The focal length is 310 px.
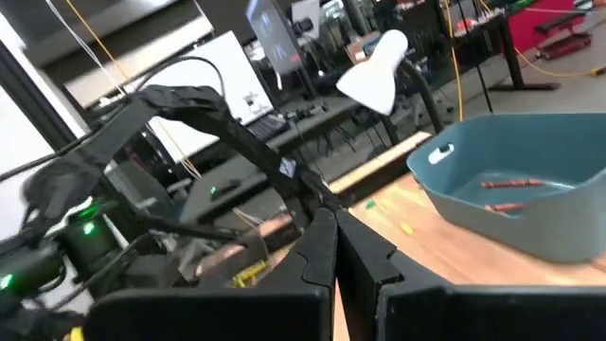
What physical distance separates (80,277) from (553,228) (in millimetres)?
563

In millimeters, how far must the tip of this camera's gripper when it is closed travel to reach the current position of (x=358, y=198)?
654

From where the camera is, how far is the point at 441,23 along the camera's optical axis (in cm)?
228.4

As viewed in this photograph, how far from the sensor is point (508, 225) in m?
0.389

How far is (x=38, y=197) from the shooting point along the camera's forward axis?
34.5cm

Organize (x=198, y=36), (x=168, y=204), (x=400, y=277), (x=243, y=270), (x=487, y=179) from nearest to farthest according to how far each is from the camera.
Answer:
1. (x=400, y=277)
2. (x=487, y=179)
3. (x=243, y=270)
4. (x=168, y=204)
5. (x=198, y=36)

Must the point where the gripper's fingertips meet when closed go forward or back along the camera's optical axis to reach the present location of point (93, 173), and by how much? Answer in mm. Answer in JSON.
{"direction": "forward", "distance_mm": 273}

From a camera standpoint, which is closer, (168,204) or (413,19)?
(413,19)

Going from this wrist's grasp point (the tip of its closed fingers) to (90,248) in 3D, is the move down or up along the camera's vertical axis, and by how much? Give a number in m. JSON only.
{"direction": "down", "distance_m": 0.077}

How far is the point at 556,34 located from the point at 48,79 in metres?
5.450

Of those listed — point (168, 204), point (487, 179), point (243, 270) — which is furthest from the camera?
point (168, 204)

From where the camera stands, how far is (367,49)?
233.6 centimetres

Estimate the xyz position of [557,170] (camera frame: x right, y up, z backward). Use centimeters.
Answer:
(39.1, 0.0, -47.7)

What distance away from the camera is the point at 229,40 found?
10.592 ft

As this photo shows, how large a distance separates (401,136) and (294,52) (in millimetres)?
2463

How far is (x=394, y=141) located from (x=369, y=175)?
2226 millimetres

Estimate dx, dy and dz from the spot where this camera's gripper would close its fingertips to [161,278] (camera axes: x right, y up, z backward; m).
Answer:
(-0.197, -0.118, -0.277)

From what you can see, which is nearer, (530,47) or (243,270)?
(243,270)

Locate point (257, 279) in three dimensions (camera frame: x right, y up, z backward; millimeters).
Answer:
(-111, -234, -658)

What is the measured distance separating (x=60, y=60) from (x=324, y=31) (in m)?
2.707

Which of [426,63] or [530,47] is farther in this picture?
[530,47]

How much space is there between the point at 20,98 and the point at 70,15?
323.2cm

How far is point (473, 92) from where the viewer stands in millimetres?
3394

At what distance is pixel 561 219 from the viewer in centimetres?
33.0

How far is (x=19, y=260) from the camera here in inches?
12.66

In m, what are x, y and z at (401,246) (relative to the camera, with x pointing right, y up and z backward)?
(0.163, -0.133, -0.538)

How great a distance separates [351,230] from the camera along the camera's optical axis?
0.086 meters
